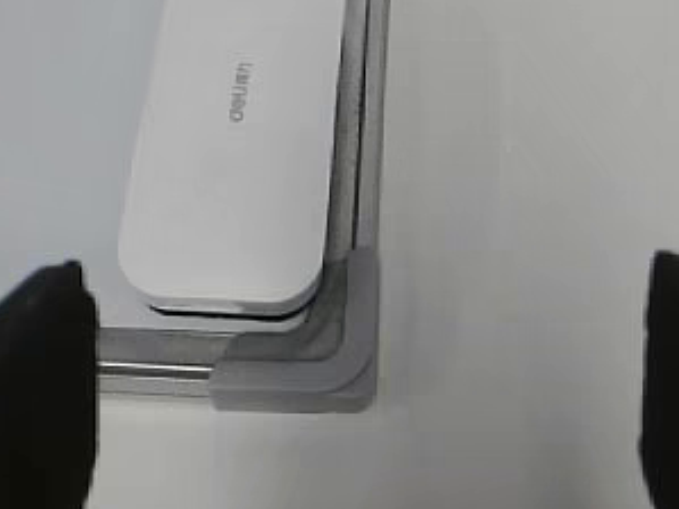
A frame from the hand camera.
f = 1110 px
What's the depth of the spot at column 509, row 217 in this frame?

36.5 cm

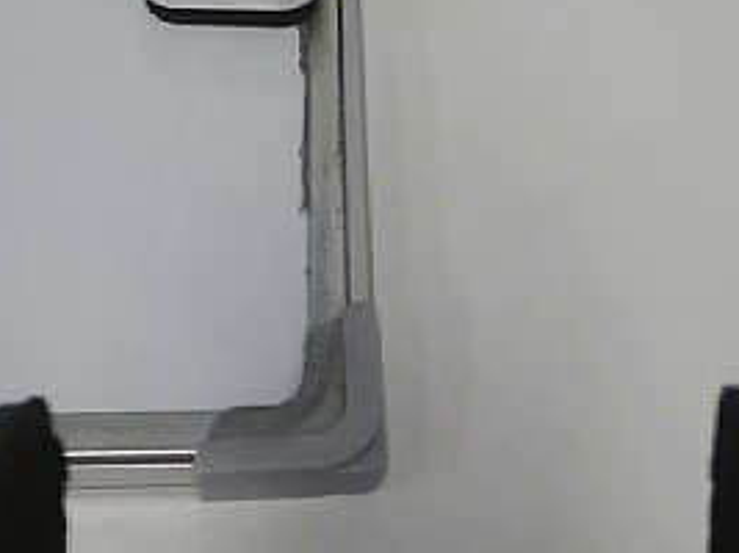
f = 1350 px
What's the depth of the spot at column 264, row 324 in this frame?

36.4 cm

